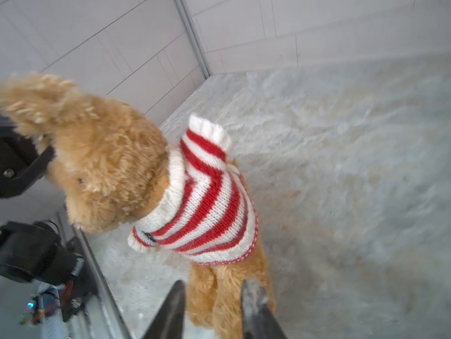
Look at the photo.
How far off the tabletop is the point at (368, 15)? Around 7.2 cm
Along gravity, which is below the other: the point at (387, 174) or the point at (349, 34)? The point at (387, 174)
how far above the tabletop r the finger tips Around 19.0 cm
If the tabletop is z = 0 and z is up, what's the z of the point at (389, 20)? Around 5.7 cm
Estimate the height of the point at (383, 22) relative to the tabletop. Around 5.5 cm
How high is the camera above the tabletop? Around 28.4 cm
